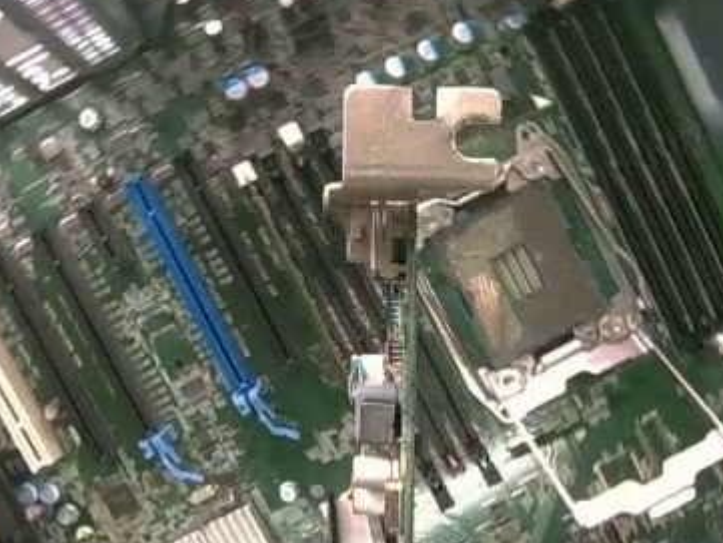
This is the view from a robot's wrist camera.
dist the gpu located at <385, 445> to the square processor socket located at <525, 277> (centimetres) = 17.5
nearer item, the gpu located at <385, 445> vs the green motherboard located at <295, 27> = gpu
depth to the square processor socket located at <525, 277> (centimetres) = 31.3
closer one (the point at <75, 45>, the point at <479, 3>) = point at <75, 45>
